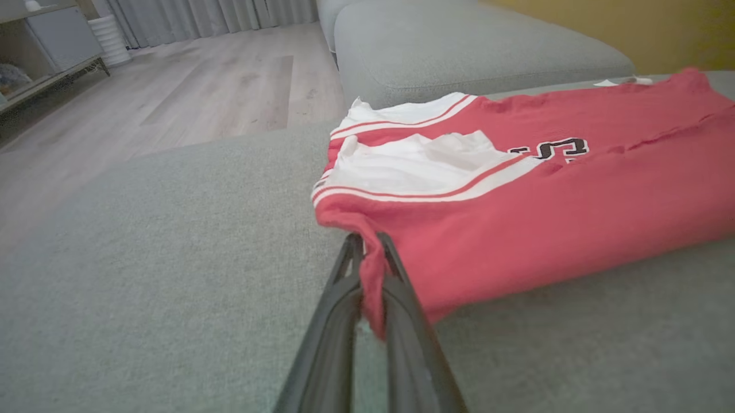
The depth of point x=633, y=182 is 163 millimeters.
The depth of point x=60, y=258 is 199 millimeters.
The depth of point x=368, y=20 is 840 millimeters.
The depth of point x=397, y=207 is 137 millimeters.
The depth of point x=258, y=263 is 169 millimeters.
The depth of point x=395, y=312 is 72 millimeters.
